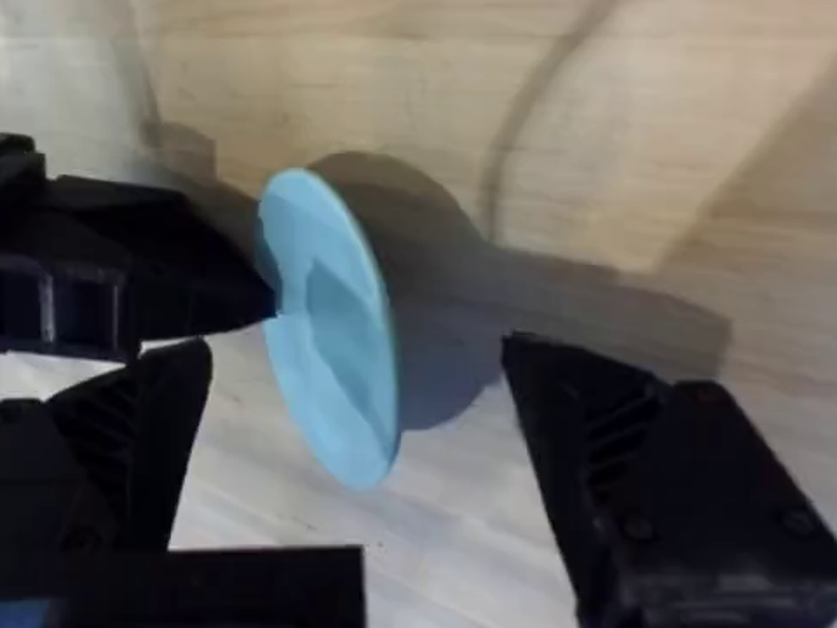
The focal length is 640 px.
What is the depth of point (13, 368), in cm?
44.0
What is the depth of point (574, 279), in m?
0.201
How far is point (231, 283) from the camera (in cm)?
24.5
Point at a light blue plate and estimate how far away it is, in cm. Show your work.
Position in the image: (332, 339)
Endpoints: (302, 169), (355, 488)
Size in pixels = √((355 - 302)² + (488 - 169)²) = 323 px
True size ≈ 11.2 cm
Depth = focal length · true size / size in pixels = 640 · 11.2 / 323 = 22.2 cm
